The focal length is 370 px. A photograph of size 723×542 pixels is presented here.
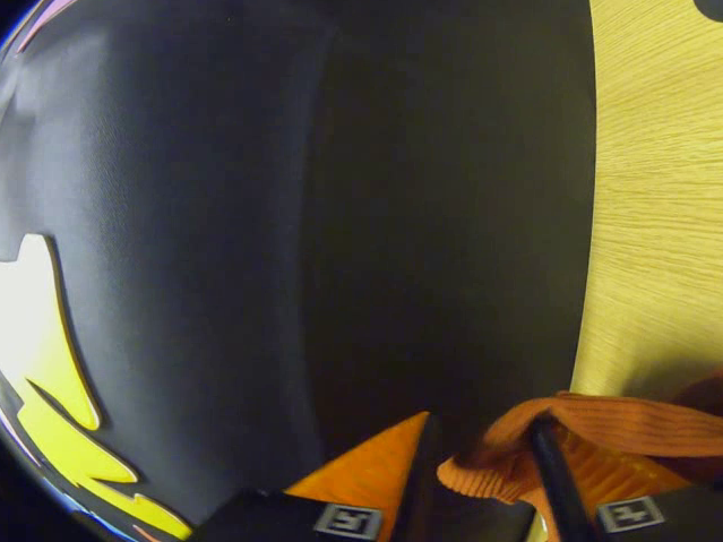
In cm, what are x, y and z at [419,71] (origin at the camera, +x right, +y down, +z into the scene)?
(2.7, -14.4, 20.0)

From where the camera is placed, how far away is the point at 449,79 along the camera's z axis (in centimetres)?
20.1

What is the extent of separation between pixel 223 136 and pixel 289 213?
6.9 centimetres

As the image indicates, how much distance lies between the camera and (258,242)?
0.675 feet

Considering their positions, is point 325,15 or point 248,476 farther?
point 248,476

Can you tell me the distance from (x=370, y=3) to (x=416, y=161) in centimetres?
14.1

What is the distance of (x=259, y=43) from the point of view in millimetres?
190

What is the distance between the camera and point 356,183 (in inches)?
8.16

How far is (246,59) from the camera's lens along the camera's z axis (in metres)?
0.191

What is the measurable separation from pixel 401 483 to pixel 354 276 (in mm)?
144

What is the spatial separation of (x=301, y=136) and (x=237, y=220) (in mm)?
66

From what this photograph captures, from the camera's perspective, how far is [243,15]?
0.611 feet

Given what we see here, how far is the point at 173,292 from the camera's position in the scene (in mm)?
205

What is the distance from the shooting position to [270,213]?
0.204 m

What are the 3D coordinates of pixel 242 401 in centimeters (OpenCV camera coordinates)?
(-8.3, 9.3, 21.5)

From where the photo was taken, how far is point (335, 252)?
0.211 m

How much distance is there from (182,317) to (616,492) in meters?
0.229

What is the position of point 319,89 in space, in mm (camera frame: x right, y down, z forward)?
(-34, -122, 198)

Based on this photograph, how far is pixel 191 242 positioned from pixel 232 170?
5.3 cm
